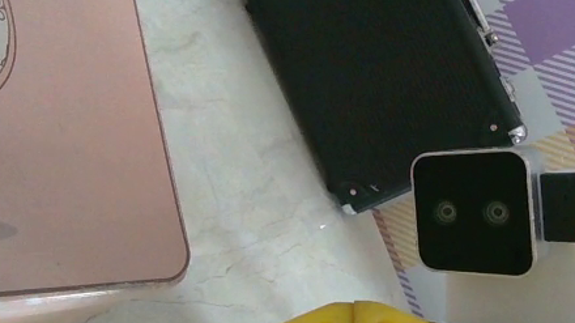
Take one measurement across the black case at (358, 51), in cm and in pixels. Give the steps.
True size ≈ 22.1 cm
Edge pixels: (282, 86), (473, 0)
Size in pixels = √((473 - 282)² + (86 - 0)²) = 209 px
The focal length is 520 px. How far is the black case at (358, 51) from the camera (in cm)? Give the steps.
Depth = focal length · true size / size in pixels = 520 · 22.1 / 209 = 55.0 cm
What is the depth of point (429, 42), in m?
0.504
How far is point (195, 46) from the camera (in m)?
0.458
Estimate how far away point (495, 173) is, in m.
0.170
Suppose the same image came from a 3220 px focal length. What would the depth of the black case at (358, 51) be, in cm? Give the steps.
Depth = focal length · true size / size in pixels = 3220 · 22.1 / 209 = 340.5 cm
